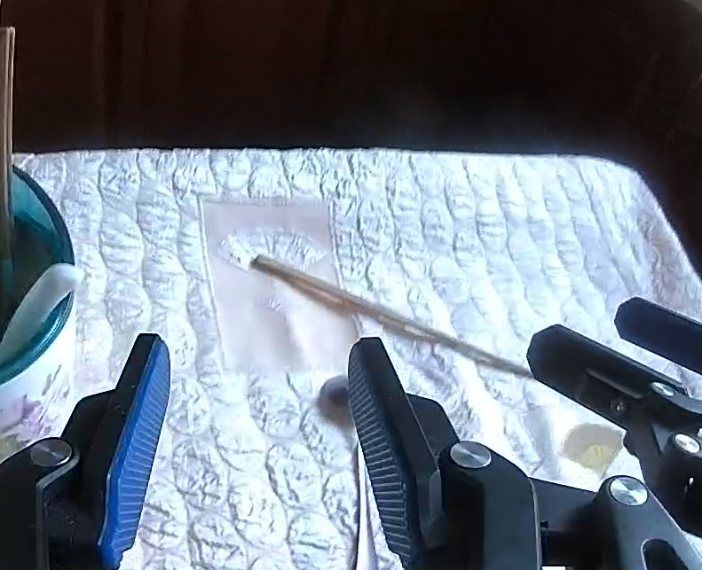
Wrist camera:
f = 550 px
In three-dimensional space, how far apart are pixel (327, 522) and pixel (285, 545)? Approx. 28 mm
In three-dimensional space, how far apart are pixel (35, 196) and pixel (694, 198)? Approx. 925 mm
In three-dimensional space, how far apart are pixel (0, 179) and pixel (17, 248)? Approx. 37 mm
